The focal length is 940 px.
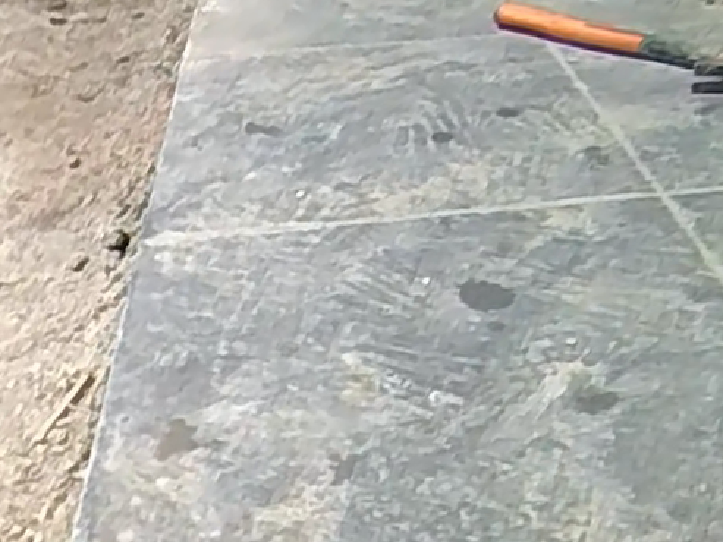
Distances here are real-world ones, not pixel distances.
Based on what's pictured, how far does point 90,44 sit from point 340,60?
44.8 centimetres

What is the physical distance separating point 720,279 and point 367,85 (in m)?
0.454

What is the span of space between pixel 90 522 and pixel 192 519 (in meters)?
0.053

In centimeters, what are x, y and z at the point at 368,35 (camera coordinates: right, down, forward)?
(0.9, -27.3, 110.7)

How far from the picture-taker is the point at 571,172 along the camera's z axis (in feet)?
2.553

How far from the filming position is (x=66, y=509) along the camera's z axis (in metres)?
0.529

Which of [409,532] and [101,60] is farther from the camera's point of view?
[101,60]

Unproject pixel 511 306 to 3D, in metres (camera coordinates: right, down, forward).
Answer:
(0.098, 0.023, 0.614)

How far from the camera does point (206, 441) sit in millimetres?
522

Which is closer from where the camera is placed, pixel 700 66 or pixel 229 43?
pixel 700 66

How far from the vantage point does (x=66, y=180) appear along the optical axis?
0.923 m

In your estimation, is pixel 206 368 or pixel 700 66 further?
pixel 700 66

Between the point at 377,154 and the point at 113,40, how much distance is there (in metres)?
0.685

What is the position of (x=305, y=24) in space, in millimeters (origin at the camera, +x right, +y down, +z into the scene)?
(-66, -295, 1145)

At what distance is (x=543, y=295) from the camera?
0.626 m

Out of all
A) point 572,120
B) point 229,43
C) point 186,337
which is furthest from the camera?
point 229,43

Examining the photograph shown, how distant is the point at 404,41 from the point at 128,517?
728mm

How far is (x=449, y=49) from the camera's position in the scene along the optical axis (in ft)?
3.421

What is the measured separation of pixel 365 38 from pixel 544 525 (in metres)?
0.760

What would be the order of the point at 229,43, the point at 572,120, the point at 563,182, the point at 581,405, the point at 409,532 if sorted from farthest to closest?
1. the point at 229,43
2. the point at 572,120
3. the point at 563,182
4. the point at 581,405
5. the point at 409,532

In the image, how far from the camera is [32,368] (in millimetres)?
668

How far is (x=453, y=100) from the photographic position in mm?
911

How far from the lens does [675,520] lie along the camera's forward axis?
1.484 feet
